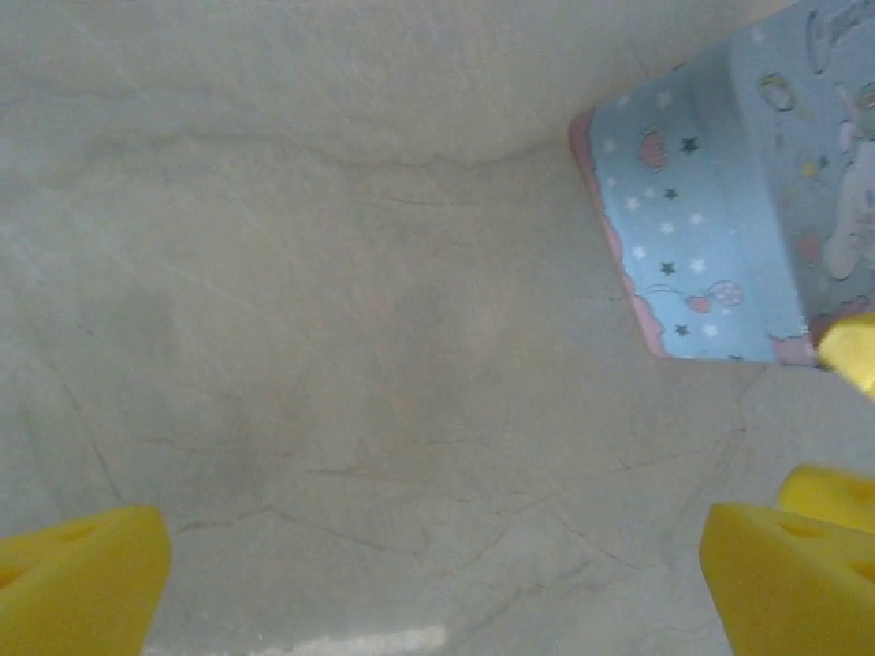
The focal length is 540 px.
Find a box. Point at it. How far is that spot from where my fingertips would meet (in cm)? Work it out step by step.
Where the fingertips would meet: pixel (434, 532), depth ~ 9.3 cm
Box: pixel (712, 233), depth ~ 20.3 cm
Forward = object depth - fingertip depth = 20.3 - 9.3 = 11.0 cm
Right of the fingertips ~ 10.7 cm
Down from the fingertips ~ -7.2 cm
Straight-line distance = sqrt(forward**2 + right**2 + down**2) = sqrt(11.0**2 + 10.7**2 + (-7.2)**2) = 17.0 cm
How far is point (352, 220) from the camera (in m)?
0.18
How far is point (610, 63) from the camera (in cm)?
24.8
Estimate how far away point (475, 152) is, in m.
0.21
